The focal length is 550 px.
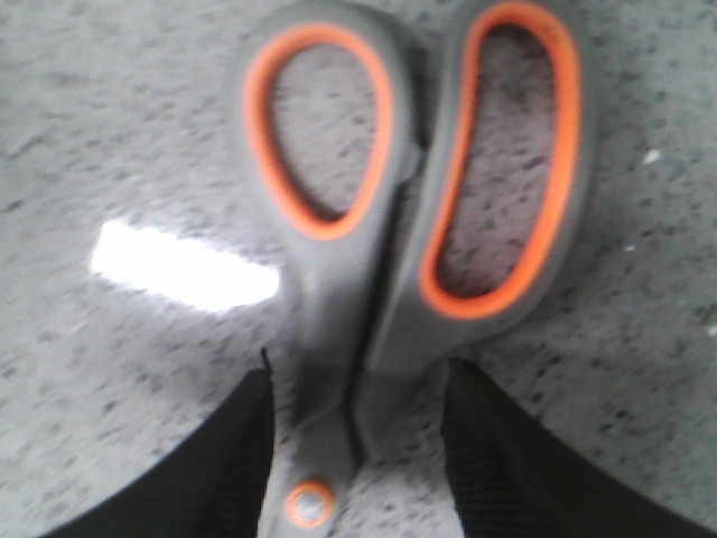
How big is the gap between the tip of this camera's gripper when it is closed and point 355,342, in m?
0.014

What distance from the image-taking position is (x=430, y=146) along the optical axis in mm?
113

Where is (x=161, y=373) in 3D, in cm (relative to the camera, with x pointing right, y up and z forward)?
(-4.8, -2.8, 13.3)

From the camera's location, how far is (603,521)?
2.42 inches

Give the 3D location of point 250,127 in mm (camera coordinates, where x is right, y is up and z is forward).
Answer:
(-24, 27, 115)

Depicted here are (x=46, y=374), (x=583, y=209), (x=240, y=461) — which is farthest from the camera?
(x=46, y=374)

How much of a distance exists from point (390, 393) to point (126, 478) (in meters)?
0.071

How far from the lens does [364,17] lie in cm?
11.1

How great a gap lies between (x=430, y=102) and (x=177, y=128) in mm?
57

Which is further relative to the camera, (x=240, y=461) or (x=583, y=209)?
(x=583, y=209)

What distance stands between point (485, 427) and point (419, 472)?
5.3 centimetres

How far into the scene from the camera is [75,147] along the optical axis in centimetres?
12.7

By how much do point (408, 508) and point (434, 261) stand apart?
2.50 inches

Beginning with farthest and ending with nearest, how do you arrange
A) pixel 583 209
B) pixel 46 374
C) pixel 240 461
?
1. pixel 46 374
2. pixel 583 209
3. pixel 240 461

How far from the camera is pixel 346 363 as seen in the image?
12.0cm

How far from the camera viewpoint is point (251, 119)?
11.5cm

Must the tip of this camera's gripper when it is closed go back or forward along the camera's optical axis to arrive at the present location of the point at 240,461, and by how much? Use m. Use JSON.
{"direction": "back", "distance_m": 0.033}

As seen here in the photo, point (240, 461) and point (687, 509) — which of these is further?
point (687, 509)

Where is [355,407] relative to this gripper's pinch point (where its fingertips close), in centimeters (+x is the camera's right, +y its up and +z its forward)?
(-0.2, -0.2, 0.5)

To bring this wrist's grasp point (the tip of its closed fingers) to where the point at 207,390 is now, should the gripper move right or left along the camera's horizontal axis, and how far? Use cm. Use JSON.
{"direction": "left", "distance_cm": 3.8}

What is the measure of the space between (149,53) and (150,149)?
0.021 metres

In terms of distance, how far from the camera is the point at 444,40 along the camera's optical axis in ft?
0.375

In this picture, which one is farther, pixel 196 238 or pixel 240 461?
pixel 196 238

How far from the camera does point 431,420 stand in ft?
0.430

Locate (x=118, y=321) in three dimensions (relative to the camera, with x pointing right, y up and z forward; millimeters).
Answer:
(-58, -15, 132)

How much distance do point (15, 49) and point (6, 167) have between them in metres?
0.027

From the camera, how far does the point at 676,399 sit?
12.8 cm
